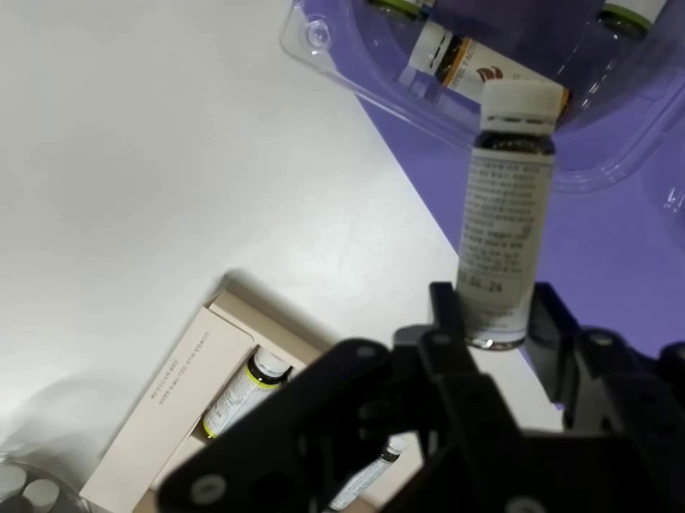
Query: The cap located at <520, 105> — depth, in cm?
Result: Estimated at 14.3 cm.
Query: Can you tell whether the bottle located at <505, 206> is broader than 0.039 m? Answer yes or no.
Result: no
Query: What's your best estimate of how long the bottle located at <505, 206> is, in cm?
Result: I'd put the bottle located at <505, 206> at 7.8 cm.
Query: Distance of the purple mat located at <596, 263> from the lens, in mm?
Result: Around 301 mm.
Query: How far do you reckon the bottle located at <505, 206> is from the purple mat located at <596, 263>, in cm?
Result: Best guess: 17.6 cm.
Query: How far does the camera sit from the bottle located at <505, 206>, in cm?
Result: 14.7 cm or so.
